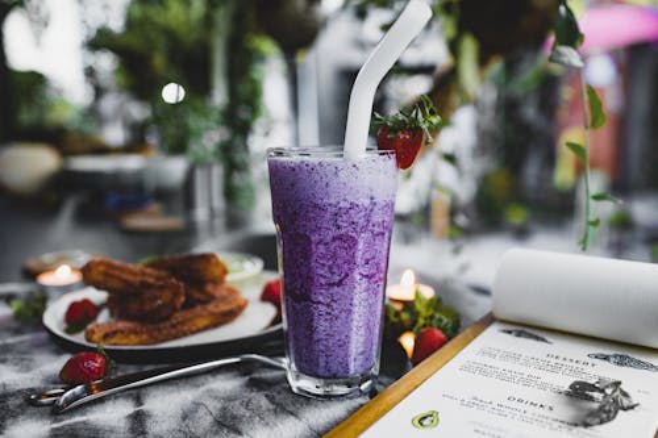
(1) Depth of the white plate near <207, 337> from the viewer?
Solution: 25.2 inches
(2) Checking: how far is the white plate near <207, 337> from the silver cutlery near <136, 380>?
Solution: 3.7 inches
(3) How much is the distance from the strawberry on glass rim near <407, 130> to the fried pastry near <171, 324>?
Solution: 9.4 inches
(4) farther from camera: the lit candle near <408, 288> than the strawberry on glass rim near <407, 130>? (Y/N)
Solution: Y
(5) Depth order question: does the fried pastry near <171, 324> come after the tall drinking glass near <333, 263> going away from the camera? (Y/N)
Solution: Y
